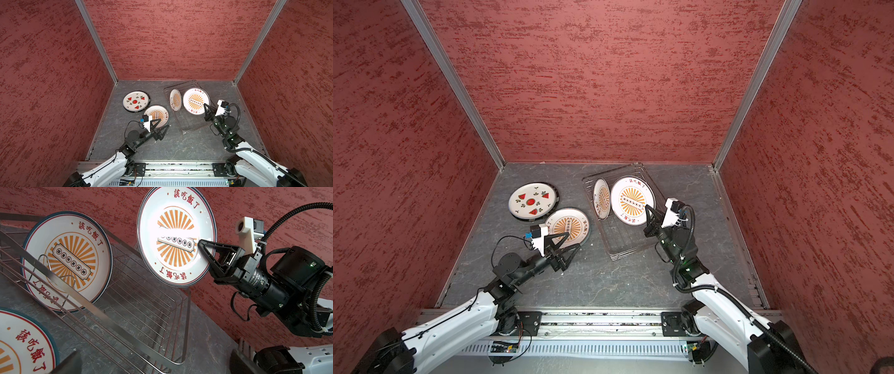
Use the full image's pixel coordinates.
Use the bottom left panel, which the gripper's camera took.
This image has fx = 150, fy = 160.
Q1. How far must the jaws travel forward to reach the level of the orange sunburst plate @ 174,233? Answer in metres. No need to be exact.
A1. Looks like 0.22 m.

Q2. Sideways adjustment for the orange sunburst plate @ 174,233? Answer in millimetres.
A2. For the orange sunburst plate @ 174,233: 39 mm right.

